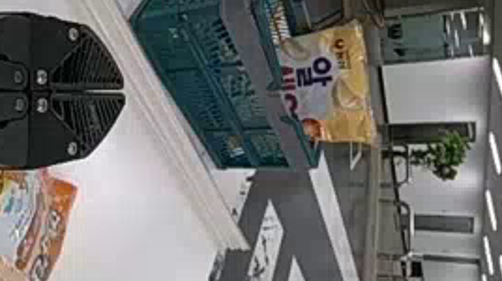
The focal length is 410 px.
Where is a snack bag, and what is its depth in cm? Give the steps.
Pixel: (321, 57)
Opposite edges: (319, 33), (332, 141)
Span in pixels = sqrt((332 - 319)**2 + (141 - 33)**2) = 109 px
Real span ~ 16.3 cm
Depth = focal length * real span / span in pixels = 410 * 16.3 / 109 = 61.3 cm
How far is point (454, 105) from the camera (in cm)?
947.8
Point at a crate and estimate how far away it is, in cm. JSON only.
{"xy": [221, 8], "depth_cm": 42.4}
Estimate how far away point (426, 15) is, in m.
8.75
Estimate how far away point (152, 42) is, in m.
0.49
